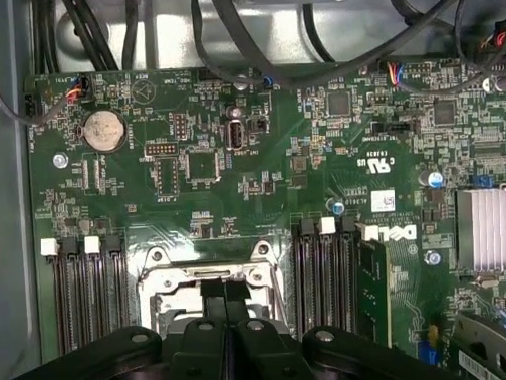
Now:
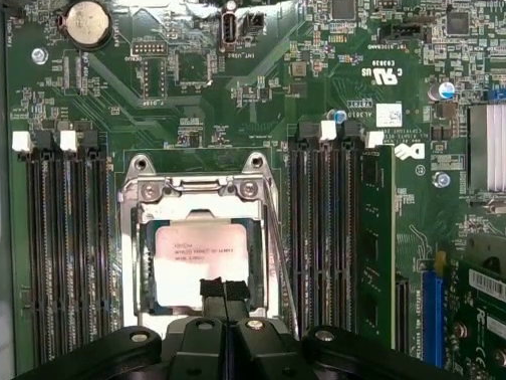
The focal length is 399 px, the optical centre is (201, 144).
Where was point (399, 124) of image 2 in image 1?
[392, 208]
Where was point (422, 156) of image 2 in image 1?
[414, 236]
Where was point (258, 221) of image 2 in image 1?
[266, 306]
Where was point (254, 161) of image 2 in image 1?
[261, 248]
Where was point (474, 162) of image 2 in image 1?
[462, 240]
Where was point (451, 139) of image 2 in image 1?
[440, 220]
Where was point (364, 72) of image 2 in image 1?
[360, 163]
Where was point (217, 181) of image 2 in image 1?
[228, 270]
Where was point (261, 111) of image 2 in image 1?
[266, 202]
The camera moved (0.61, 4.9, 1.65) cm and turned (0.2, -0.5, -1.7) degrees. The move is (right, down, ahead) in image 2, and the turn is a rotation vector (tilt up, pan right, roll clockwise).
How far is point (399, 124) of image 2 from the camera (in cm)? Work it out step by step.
Match in image 1: (392, 208)
Lens distortion: small
Without the rotation = (392, 208) rotated by (-0.2, 0.5, 1.7) degrees = (394, 215)
Shift in y = 215 − 124 = 91 px
Pixels from centre = 215 − 144 = 71 px
Depth = (focal length × move down − pixels from centre × move ahead) ÷ shift = (399 × 4.9 − 71 × 1.65) ÷ 91 = (1955.1 − 117.15) ÷ 91 = 1837.95 ÷ 91 = 20.2 cm
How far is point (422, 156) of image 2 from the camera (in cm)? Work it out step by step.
Match in image 1: (414, 236)
Lens distortion: small
Without the rotation = (414, 236) rotated by (-0.2, 0.5, 1.7) degrees = (416, 244)
Shift in y = 244 − 156 = 88 px
Pixels from centre = 244 − 144 = 100 px
Depth = (focal length × move down − pixels from centre × move ahead) ÷ shift = (399 × 4.9 − 100 × 1.65) ÷ 88 = (1955.1 − 165) ÷ 88 = 1790.1 ÷ 88 = 20.3 cm
